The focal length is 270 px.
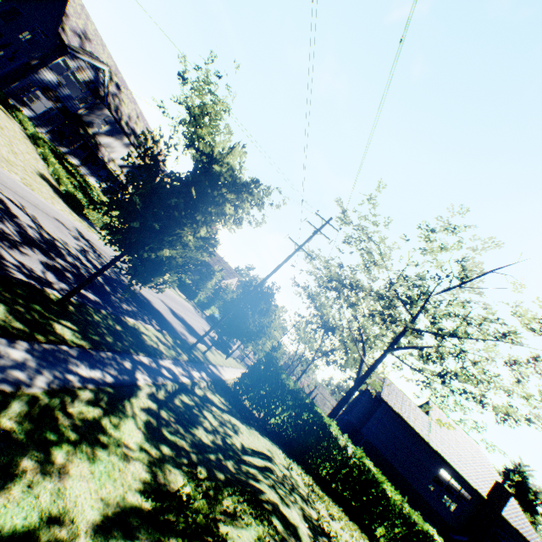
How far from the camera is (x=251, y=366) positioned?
57.8 feet

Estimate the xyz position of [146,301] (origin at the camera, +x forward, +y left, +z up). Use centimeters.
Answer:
(1617, 740, -184)

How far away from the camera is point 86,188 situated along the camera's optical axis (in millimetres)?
26891

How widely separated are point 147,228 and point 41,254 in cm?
447

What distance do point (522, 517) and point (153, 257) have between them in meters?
34.4

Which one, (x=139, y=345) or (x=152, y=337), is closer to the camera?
(x=139, y=345)

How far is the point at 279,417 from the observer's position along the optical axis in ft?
51.0

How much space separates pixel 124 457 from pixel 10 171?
15.0 metres

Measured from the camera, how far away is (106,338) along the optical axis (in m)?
7.70

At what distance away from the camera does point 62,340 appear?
585 centimetres

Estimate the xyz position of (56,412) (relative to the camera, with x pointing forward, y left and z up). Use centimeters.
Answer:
(440, 348, -230)

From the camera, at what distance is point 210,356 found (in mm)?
19078

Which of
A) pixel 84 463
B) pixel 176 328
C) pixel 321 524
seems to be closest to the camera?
pixel 84 463

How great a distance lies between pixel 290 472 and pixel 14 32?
132 feet

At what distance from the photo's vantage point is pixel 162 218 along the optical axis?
272 inches

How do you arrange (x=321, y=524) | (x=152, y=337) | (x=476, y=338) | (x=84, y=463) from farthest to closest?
1. (x=476, y=338)
2. (x=152, y=337)
3. (x=321, y=524)
4. (x=84, y=463)

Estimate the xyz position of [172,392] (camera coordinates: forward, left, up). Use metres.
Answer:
(8.96, 3.26, -4.02)

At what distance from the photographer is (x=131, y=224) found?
6.09 m

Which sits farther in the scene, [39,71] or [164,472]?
[39,71]

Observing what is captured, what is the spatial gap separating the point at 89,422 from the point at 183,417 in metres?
3.79

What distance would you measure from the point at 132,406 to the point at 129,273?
319 centimetres

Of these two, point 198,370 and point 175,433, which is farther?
point 198,370

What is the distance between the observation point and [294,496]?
9.15 metres
